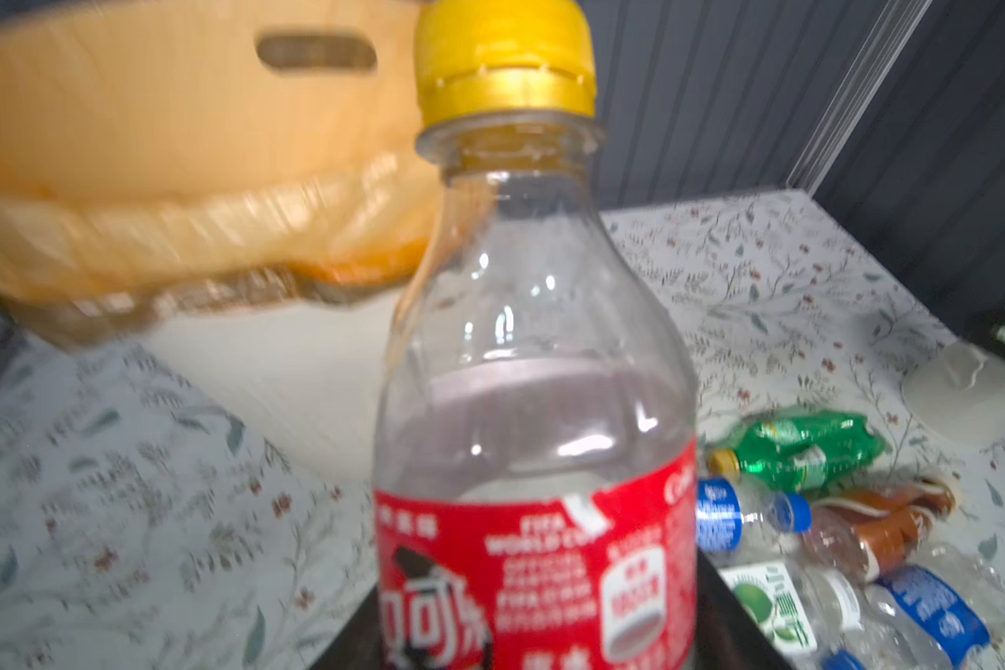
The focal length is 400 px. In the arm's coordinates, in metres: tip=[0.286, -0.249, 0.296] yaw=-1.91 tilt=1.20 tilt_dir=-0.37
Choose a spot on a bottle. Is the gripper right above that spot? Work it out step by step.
Bottle: at (871, 526)
Going straight down, the gripper lands at: (518, 647)
Gap right in the picture ~ 0.275 m
Gap up in the picture ~ 0.067 m
Picture right, in the arm's axes = (cos(yaw), sin(yaw)) = (cos(-1.91), sin(-1.91)) = (-0.333, -0.943)
Picture up, in the arm's axes = (-sin(yaw), cos(yaw)) = (0.943, -0.333)
Move = gap right * picture right + gap up * picture up = 0.275 * (-0.333, -0.943) + 0.067 * (0.943, -0.333) = (-0.028, -0.282) m
Goal = tip + move = (0.286, -0.249) + (-0.028, -0.282) = (0.258, -0.531) m
Length of the move = sqrt((-0.028)**2 + (-0.282)**2) = 0.283 m
Lined up (within 0.02 m)? 0.283 >= 0.02, so no
